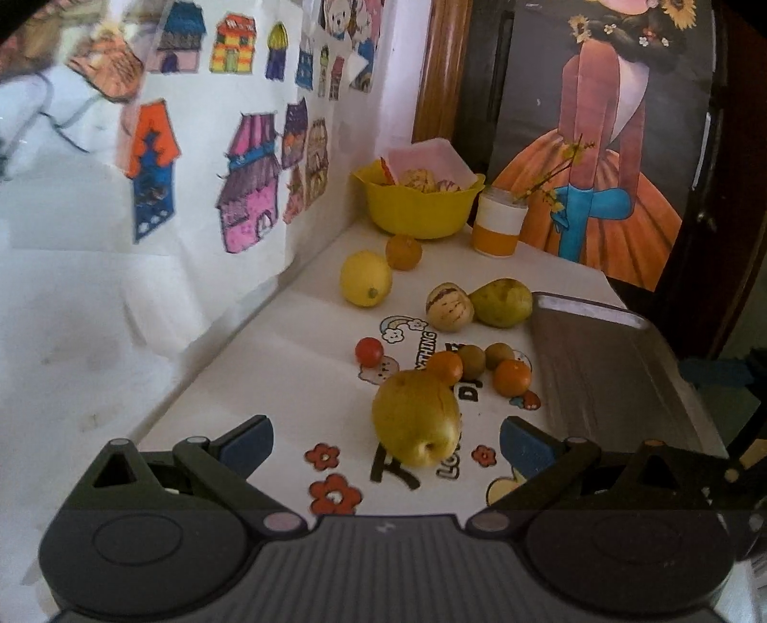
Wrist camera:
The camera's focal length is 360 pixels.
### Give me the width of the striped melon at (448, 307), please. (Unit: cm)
4.5 centimetres.

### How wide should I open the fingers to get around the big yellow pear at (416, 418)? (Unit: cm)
5.0 centimetres.

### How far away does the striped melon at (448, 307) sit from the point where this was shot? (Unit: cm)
32.5 centimetres.

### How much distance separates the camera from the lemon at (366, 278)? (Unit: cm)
33.8 centimetres.

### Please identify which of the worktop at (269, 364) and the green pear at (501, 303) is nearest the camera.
The worktop.

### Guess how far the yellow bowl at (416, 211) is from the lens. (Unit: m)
0.495 metres.

